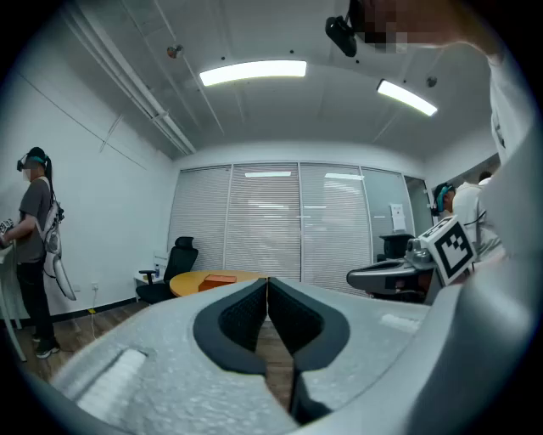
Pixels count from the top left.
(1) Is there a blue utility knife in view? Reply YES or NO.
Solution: NO
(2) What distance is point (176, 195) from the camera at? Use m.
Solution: Somewhere near 2.05 m.
